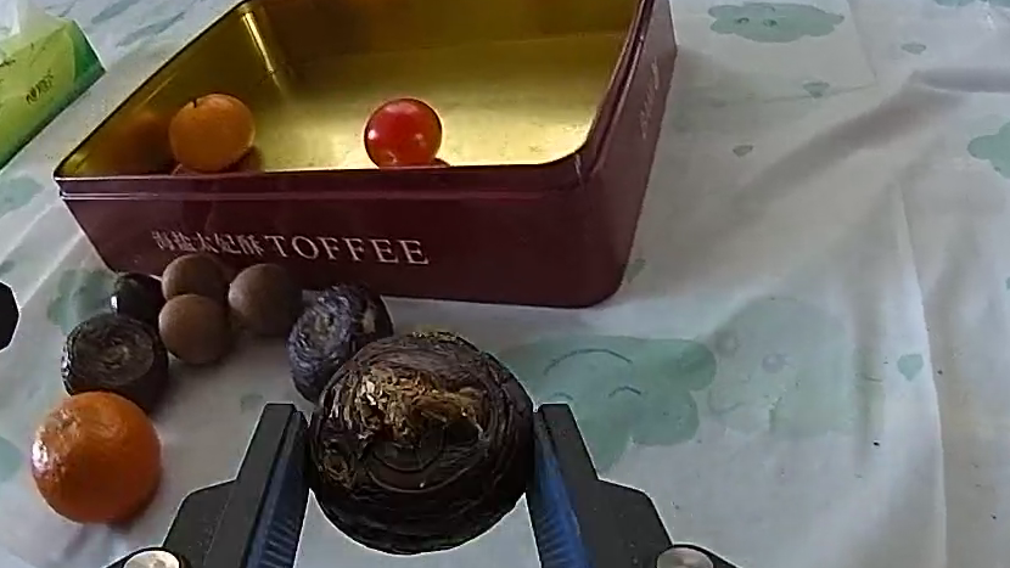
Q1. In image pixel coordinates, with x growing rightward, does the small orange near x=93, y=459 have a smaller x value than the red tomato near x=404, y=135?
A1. yes

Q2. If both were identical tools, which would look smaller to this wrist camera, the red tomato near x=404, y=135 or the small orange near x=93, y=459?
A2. the red tomato

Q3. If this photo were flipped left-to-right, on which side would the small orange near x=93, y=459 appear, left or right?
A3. right

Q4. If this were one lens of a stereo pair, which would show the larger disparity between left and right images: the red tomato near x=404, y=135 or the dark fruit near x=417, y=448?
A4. the dark fruit

